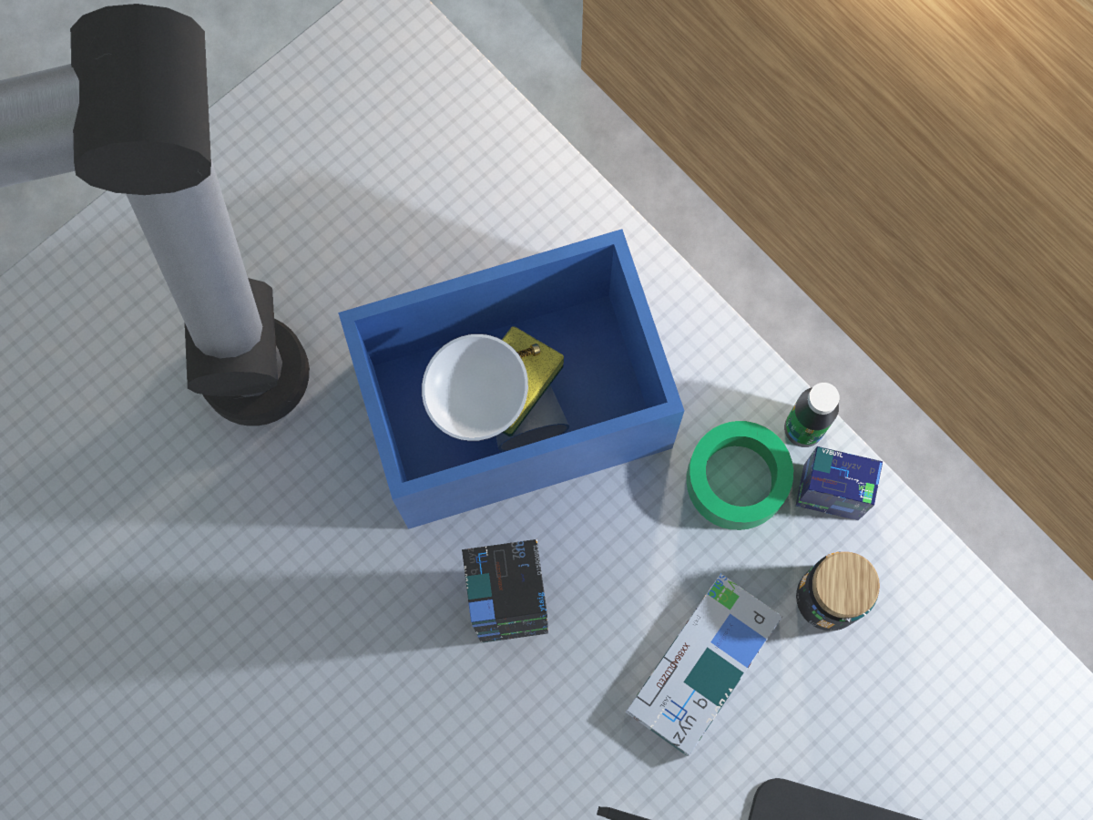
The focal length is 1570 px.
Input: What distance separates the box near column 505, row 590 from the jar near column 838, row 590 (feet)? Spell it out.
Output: One foot.
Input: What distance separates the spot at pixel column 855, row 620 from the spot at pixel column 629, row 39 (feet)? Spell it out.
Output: Four feet.
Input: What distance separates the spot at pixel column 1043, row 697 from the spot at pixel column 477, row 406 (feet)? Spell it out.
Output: Two feet.
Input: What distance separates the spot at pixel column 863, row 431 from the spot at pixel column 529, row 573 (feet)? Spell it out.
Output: Four feet.
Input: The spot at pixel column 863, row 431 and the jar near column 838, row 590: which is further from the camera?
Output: The spot at pixel column 863, row 431.
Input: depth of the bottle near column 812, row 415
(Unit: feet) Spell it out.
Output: Five feet.
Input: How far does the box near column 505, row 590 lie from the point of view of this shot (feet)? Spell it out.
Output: Five feet.
